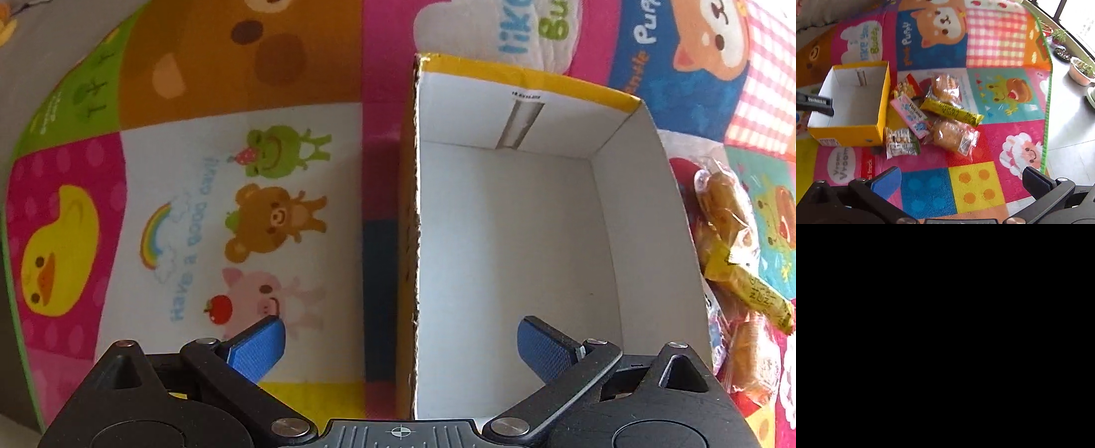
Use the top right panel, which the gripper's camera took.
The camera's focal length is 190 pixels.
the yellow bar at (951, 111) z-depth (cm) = 39.6
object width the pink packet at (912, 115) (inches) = 1.8
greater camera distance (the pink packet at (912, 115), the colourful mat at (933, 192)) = pink packet
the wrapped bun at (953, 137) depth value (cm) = 36.5
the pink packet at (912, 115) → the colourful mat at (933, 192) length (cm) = 17.1
